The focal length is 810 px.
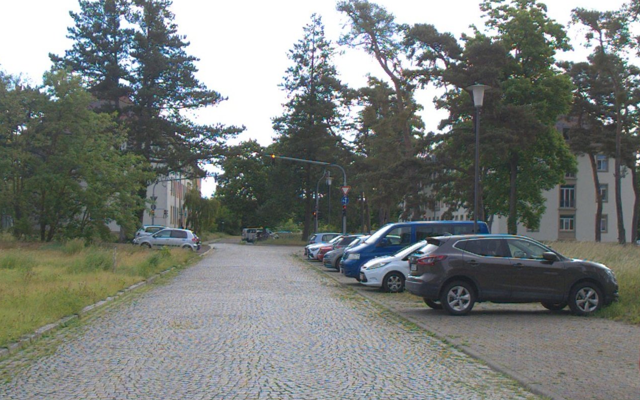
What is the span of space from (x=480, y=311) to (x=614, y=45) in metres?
63.1

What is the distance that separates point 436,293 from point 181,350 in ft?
24.6

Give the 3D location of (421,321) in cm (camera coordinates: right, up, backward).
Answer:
(187, -214, -1506)

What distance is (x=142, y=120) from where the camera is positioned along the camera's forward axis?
217 feet

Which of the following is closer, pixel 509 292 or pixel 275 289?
pixel 509 292

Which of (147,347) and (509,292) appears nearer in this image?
(147,347)

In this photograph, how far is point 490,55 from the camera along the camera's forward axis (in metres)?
48.8

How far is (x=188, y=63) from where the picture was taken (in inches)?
2751

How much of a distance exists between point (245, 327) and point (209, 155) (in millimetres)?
54597

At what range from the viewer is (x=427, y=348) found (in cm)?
1151

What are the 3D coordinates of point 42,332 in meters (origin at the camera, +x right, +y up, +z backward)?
(-4.12, -1.86, -11.74)

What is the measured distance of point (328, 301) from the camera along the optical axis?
18662 mm

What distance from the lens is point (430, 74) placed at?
49516mm

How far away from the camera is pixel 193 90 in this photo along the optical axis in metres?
70.1

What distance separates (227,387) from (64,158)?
128 feet

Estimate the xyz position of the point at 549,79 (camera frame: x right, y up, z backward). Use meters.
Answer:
(16.81, 8.42, -60.92)

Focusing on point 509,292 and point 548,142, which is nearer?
point 509,292

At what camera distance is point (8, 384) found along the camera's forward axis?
7988 millimetres

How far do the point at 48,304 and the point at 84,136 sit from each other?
105ft

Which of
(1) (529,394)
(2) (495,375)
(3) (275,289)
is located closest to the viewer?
(1) (529,394)

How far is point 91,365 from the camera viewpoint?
29.6 feet

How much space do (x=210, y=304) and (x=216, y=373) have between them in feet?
26.3

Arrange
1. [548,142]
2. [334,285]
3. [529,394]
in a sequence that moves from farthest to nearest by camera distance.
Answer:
[548,142]
[334,285]
[529,394]
